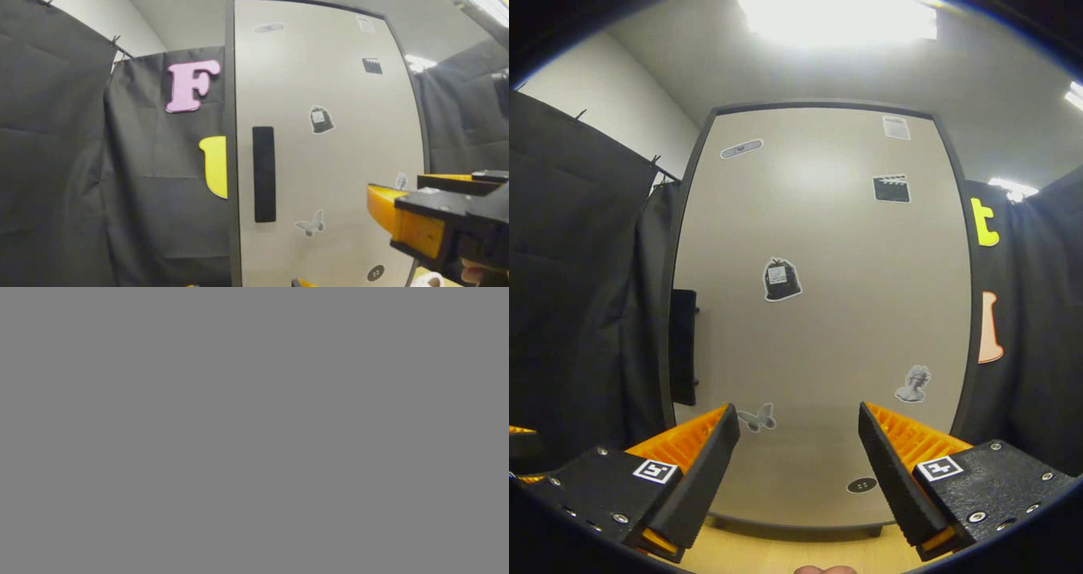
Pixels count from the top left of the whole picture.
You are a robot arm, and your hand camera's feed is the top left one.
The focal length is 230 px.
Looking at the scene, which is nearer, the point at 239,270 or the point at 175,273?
the point at 239,270

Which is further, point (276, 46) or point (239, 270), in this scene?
point (276, 46)

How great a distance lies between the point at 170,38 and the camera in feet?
9.099

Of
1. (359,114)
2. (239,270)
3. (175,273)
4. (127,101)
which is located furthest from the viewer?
(127,101)

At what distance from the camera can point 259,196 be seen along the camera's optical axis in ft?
1.089

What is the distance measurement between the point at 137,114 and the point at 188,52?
0.520m

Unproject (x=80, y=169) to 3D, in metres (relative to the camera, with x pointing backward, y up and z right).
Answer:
(-0.786, -0.109, -0.771)

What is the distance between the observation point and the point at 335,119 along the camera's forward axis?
0.360m

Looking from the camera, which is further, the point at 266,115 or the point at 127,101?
the point at 127,101

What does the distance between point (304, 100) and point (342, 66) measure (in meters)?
0.118

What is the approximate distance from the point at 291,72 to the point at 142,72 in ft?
3.531

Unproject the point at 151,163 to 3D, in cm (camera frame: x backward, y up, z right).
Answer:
(-95.4, -9.4, -46.7)

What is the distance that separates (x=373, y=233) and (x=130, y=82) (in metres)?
1.323

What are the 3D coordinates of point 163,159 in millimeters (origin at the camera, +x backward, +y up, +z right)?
(-975, -77, -413)

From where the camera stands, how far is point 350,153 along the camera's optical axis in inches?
13.91

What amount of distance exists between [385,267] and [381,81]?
16.31 inches

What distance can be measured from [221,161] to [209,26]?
2.478 m

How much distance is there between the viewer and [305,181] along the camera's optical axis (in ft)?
1.118

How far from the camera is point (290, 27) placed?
0.387 meters

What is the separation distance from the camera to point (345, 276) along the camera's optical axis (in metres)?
0.323

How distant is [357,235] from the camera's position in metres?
0.334

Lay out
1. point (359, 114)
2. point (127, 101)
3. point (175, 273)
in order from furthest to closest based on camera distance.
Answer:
point (127, 101)
point (175, 273)
point (359, 114)

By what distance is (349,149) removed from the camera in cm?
35.4
